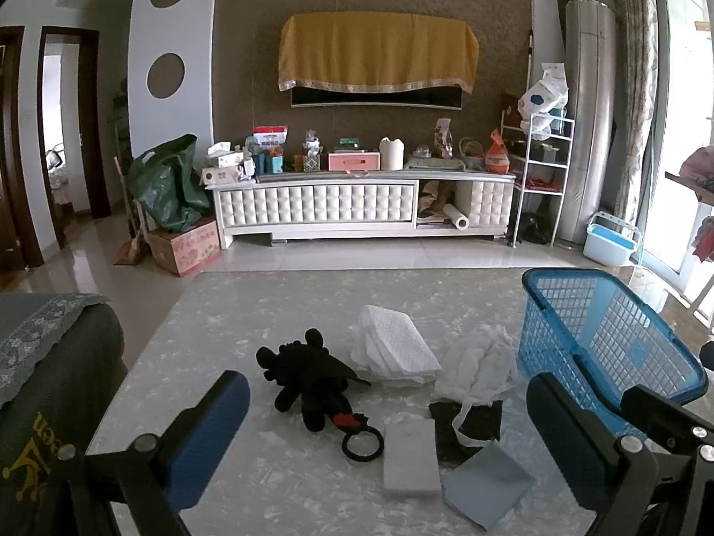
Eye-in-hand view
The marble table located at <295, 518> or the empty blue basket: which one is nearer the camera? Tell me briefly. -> Should be the marble table.
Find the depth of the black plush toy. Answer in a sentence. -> The depth is 35.1 centimetres.
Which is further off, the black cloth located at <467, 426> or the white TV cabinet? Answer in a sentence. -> The white TV cabinet lies farther out.
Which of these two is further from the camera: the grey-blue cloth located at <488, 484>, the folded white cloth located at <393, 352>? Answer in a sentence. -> The more distant is the folded white cloth.
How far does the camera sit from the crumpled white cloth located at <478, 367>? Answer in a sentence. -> Its depth is about 41.6 centimetres.
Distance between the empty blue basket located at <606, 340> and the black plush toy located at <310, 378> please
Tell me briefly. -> Roughly 41.7 centimetres.
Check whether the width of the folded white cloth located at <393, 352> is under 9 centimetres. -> no
